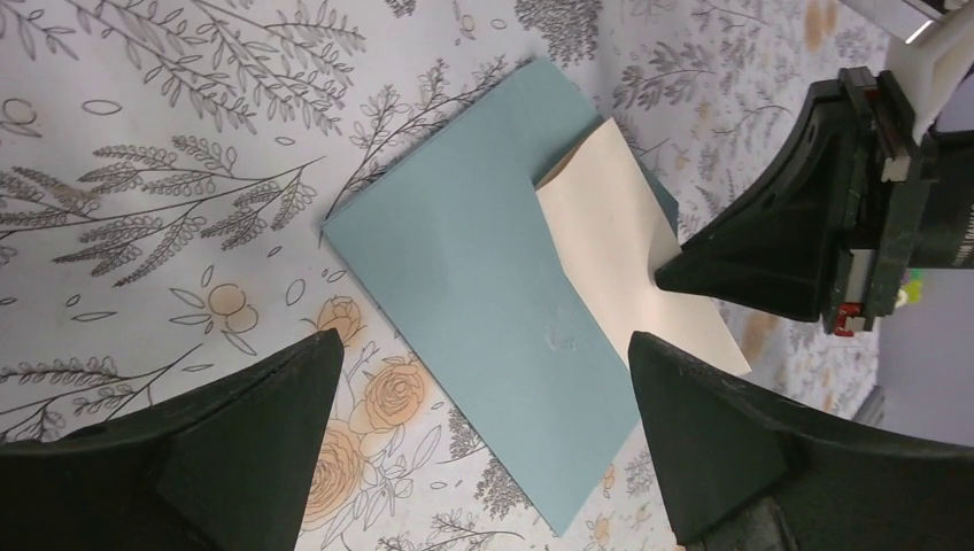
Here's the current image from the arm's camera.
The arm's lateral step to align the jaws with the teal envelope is 18 millimetres left.
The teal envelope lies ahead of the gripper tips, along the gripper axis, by 63 millimetres.
